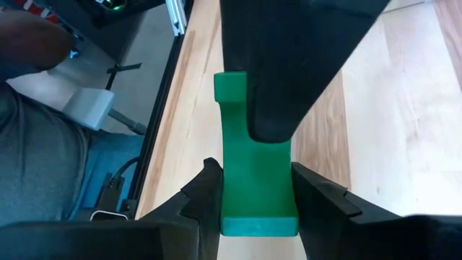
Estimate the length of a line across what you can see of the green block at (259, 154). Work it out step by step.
Real size ≈ 2.7 cm
Edges: (223, 156), (290, 153)
Apparent size = √((290 − 223)² + (156 − 153)²) = 67 px
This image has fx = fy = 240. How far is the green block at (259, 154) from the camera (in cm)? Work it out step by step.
Depth = focal length × real size ÷ apparent size = 240 × 2.7 ÷ 67 = 9.7 cm
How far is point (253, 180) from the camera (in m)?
0.09
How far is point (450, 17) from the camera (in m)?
0.22
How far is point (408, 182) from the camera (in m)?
0.18
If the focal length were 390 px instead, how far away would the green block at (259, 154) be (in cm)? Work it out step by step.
Depth = focal length × real size ÷ apparent size = 390 × 2.7 ÷ 67 = 15.7 cm
